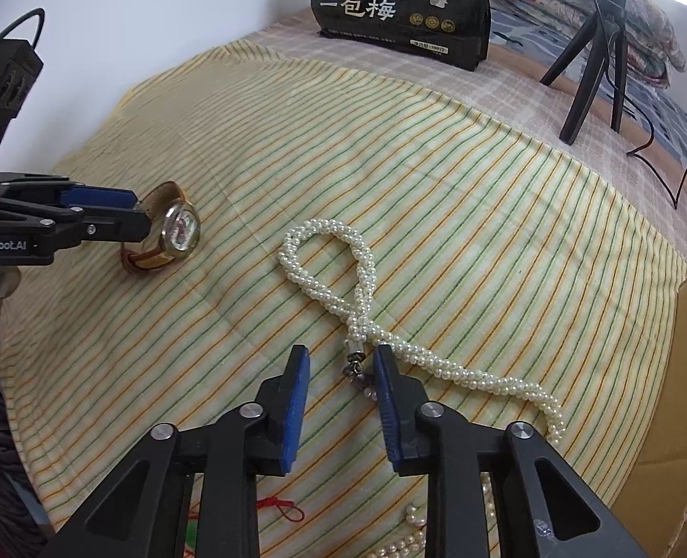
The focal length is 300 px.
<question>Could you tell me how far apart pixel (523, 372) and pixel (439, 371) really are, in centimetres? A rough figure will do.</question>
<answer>Close to 4cm.</answer>
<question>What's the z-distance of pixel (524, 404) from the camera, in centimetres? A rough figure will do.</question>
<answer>Looks like 11cm.</answer>
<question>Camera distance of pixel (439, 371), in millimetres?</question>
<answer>The camera is 118mm from pixel (439, 371).</answer>
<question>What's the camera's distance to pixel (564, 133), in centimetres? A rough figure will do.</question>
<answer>About 20cm.</answer>
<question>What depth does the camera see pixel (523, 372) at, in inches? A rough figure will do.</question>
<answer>Pixel (523, 372) sits about 5in away.</answer>
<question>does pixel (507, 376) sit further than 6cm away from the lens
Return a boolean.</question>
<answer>true</answer>
